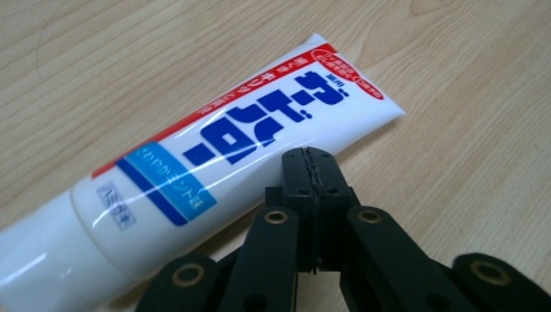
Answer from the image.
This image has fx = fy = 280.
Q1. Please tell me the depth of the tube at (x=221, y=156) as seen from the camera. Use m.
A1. 0.108m.

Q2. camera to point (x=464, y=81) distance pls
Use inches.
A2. 6.0in.

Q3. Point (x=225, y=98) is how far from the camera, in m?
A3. 0.112m.

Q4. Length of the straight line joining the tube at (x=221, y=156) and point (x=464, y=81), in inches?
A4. 5.5in.

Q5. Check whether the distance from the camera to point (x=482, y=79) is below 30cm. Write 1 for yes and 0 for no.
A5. 1

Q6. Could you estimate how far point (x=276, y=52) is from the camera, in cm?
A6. 15.3cm.

